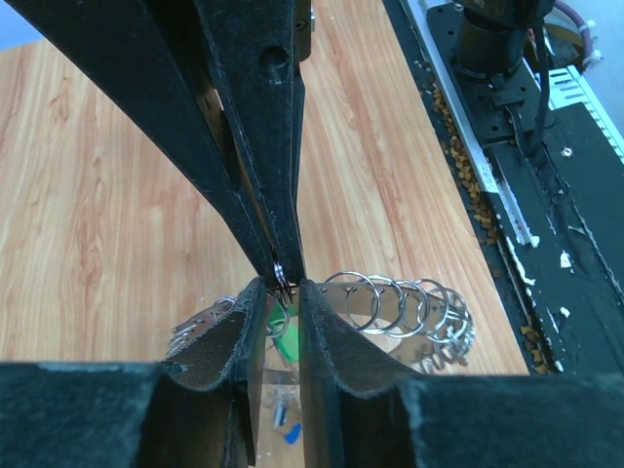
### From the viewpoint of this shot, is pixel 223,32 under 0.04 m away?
No.

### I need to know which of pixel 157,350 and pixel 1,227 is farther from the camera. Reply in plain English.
Comparing pixel 1,227 and pixel 157,350, the more distant object is pixel 1,227.

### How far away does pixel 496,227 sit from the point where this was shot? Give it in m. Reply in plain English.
From the viewpoint of this photo, pixel 496,227 is 0.387 m away.

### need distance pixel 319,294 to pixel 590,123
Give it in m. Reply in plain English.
The vector from pixel 319,294 to pixel 590,123 has a length of 0.395 m.

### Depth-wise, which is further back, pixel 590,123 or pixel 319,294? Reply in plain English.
Comparing how far pixel 590,123 and pixel 319,294 are from the camera, the farther is pixel 590,123.

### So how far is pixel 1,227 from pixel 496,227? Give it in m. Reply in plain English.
From pixel 1,227 to pixel 496,227 it is 0.517 m.

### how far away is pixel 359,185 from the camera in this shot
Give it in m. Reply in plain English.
The camera is separated from pixel 359,185 by 0.413 m.

